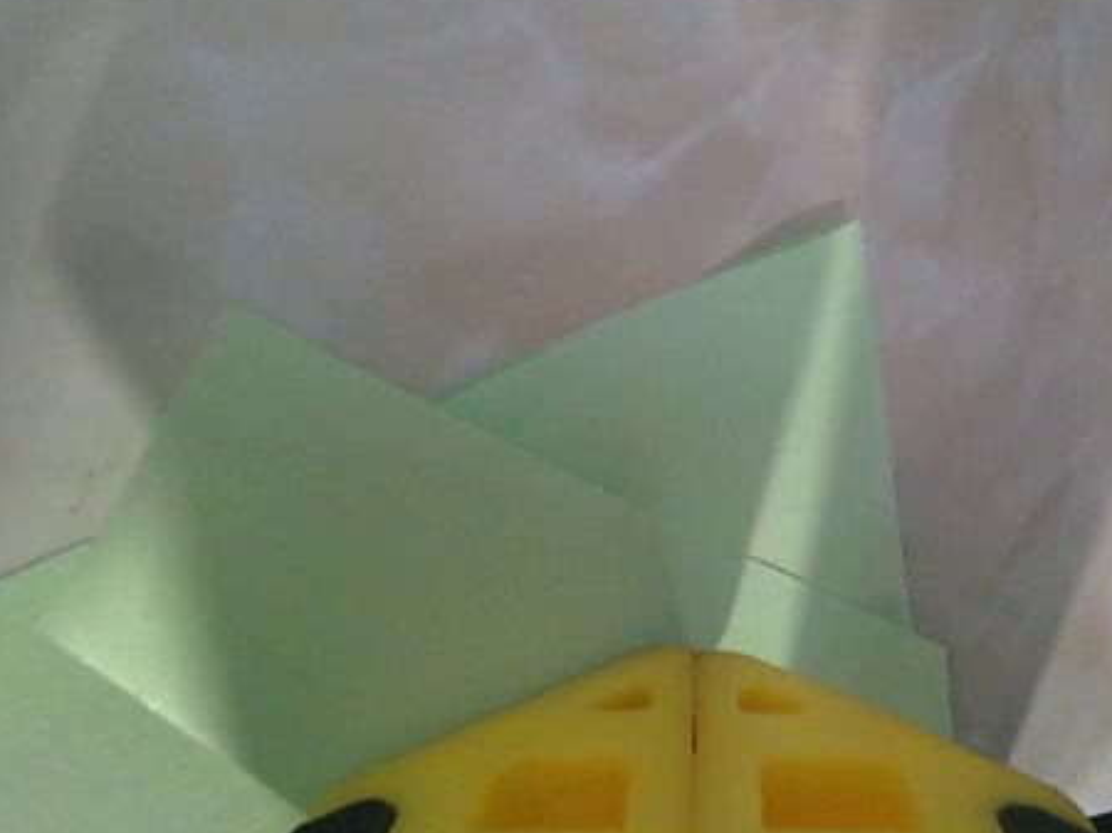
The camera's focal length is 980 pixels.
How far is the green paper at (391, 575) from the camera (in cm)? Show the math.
True size ≈ 2.9 cm
Edges: (272, 785), (476, 429)
Size in the image = √((476 - 272)² + (785 - 429)²) = 410 px
Depth = focal length × true size / size in the image = 980 × 2.9 / 410 = 6.9 cm
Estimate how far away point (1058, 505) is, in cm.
14.4
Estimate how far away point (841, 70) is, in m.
0.100
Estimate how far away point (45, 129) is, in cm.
5.6
